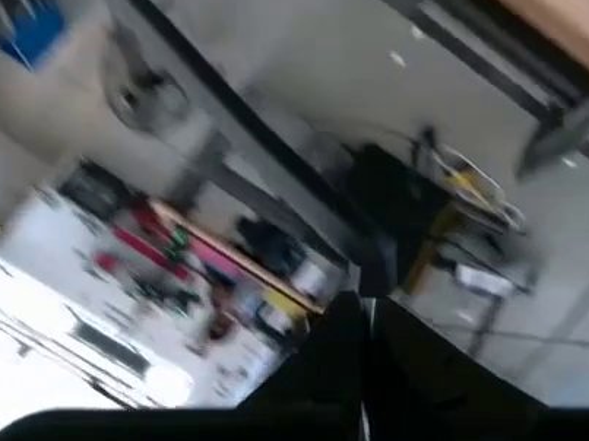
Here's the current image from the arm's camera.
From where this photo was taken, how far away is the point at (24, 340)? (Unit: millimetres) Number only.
3971
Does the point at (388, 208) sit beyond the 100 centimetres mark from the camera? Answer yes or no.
yes
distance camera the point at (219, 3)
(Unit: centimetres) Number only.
202.9
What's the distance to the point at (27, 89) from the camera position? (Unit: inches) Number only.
157.8
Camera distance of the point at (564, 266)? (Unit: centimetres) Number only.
216.4
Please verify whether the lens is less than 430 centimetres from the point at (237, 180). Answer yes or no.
yes
